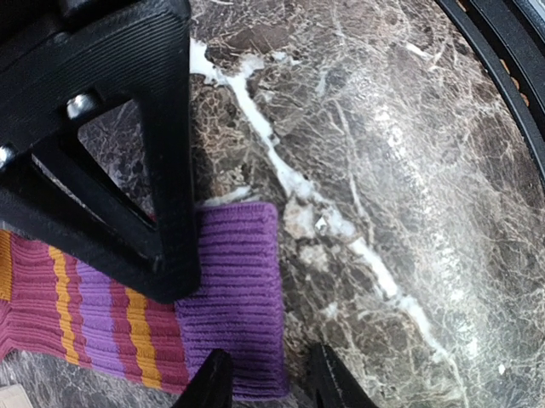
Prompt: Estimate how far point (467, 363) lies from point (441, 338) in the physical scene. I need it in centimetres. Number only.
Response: 1.8

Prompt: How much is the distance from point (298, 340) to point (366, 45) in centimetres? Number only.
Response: 11.6

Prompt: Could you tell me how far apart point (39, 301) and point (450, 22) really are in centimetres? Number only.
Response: 24.9

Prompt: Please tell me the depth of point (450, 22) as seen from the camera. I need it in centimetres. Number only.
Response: 9.2

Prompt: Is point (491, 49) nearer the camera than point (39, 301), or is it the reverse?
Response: point (491, 49)

